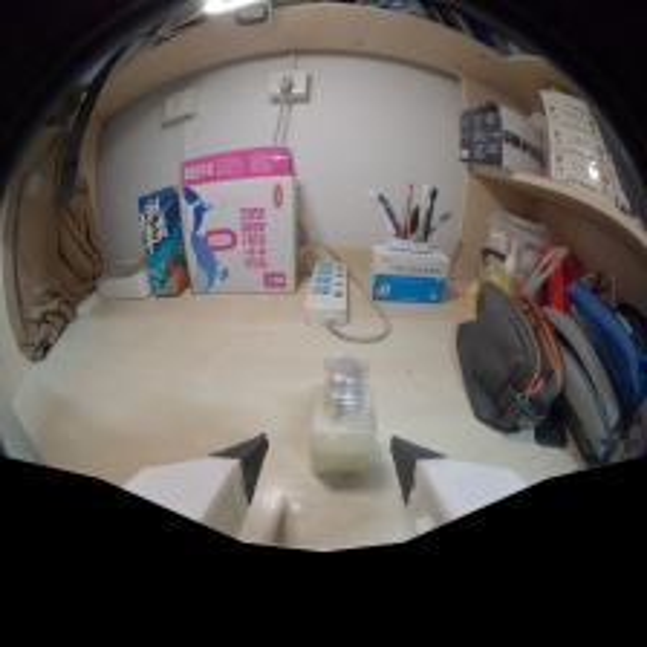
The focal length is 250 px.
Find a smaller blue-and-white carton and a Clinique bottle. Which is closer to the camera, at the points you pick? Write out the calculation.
Smaller blue-and-white carton: at (408, 275), depth ≈ 44.1 cm
Clinique bottle: at (345, 423), depth ≈ 16.5 cm
Comparison: 16.5 < 44.1
Closer: Clinique bottle
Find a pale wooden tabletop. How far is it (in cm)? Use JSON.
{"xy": [174, 382], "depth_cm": 27.8}
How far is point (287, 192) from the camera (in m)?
0.380
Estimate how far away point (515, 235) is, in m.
0.370
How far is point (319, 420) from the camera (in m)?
0.169
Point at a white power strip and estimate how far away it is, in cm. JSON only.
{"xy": [327, 290], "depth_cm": 43.0}
